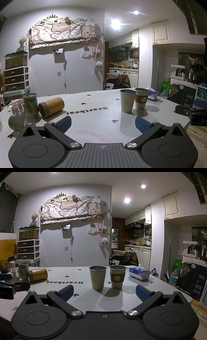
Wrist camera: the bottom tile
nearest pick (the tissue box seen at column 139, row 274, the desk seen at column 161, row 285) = The desk.
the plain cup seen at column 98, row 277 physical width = 6.4 cm.
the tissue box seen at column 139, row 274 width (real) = 6.8 cm.
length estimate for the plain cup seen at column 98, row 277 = 11.9 cm.
